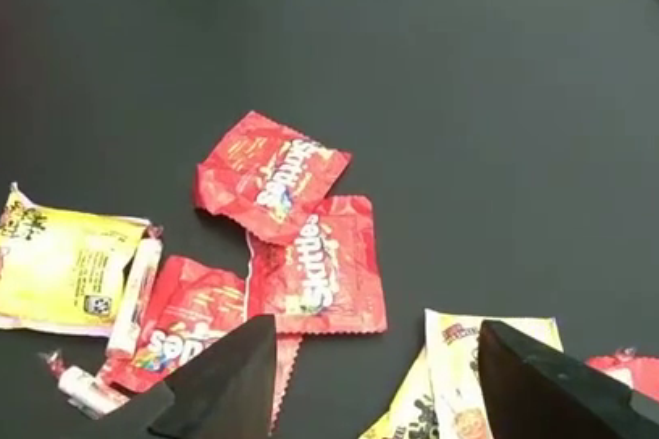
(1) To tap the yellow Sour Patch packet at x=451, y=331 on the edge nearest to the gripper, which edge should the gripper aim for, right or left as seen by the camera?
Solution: Left
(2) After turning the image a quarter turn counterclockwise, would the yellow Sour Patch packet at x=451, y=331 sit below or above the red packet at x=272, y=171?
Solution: Above
